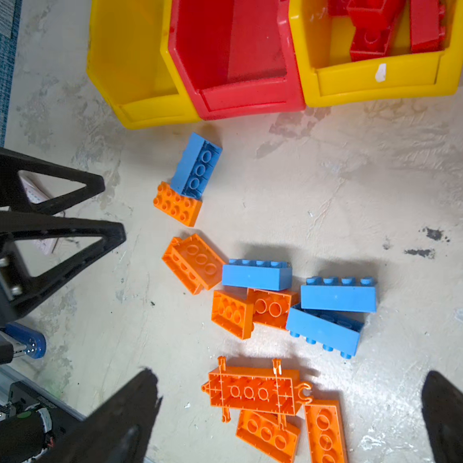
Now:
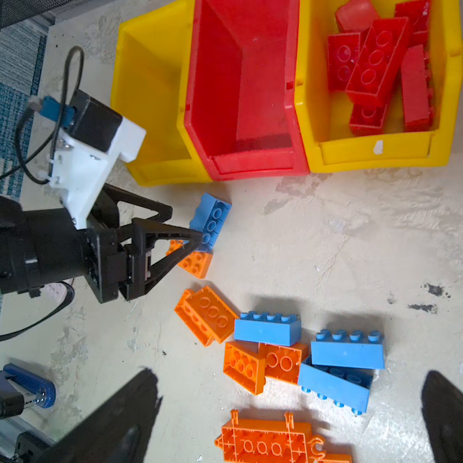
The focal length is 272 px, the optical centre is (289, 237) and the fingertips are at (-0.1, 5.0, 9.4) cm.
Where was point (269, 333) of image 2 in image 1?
[258, 278]
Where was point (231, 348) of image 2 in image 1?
[220, 296]
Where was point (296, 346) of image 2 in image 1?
[286, 292]
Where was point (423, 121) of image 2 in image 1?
[432, 43]
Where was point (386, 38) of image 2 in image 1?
out of view
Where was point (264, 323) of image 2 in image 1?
[253, 268]
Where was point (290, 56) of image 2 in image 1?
out of view
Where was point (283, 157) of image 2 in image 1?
[277, 89]
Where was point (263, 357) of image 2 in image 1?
[251, 303]
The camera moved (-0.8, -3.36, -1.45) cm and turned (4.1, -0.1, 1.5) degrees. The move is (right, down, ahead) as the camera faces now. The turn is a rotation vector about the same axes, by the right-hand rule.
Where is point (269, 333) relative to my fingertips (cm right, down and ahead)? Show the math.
Match in image 1: (258, 278)
Lens distortion: small, but non-square pixels can throw off triangulation
Depth ≈ 26.9 cm
Right of the camera ≈ -2.0 cm
Down from the camera ≈ 8.9 cm
Offset = (right, down, depth) - fingertips = (-2.0, 8.9, 26.9) - (-0.1, 5.0, 9.4) = (-1.9, 3.9, 17.5) cm
Would the fingertips close on that exact spot? no
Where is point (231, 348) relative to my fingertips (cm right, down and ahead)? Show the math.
Match in image 1: (220, 296)
Lens distortion: small, but non-square pixels can throw off triangulation
Depth ≈ 31.2 cm
Right of the camera ≈ -6.7 cm
Down from the camera ≈ 12.0 cm
Offset = (right, down, depth) - fingertips = (-6.7, 12.0, 31.2) - (-0.1, 5.0, 9.4) = (-6.6, 7.0, 21.8) cm
Would the fingertips close on that exact spot? no
